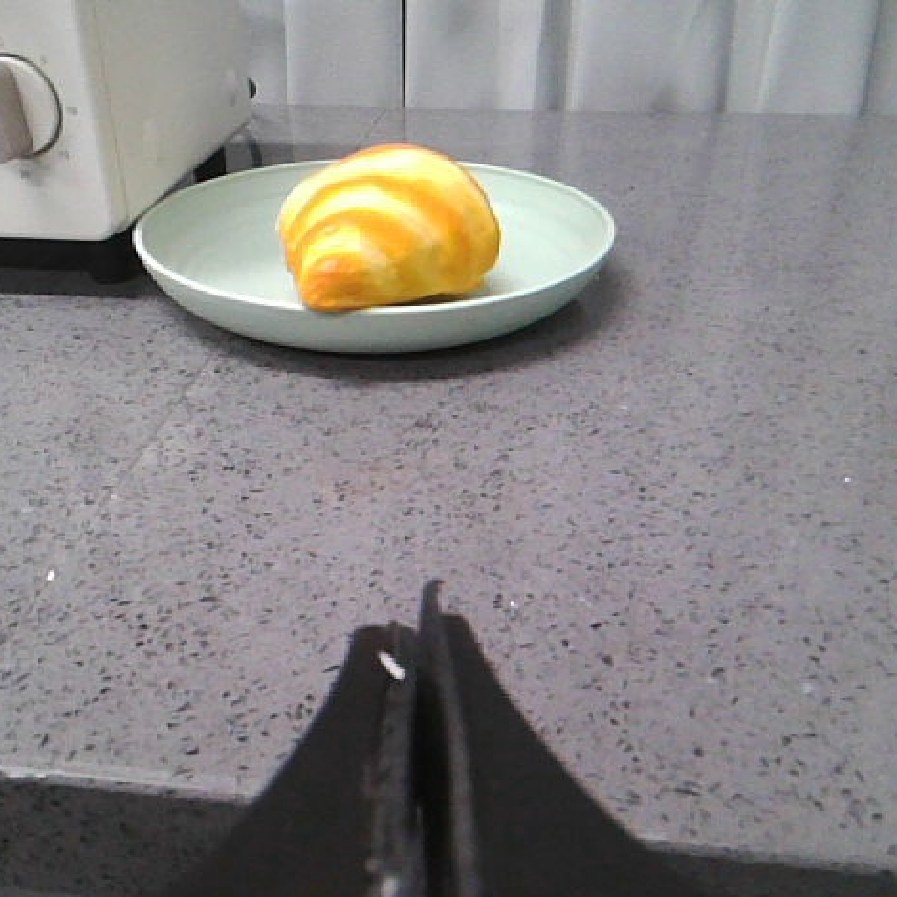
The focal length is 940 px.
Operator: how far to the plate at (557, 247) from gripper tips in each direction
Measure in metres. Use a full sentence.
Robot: In gripper coordinates, the offset from the fingertips to the plate at (557, 247) is 0.065 m to the right, 0.004 m up and 0.313 m forward.
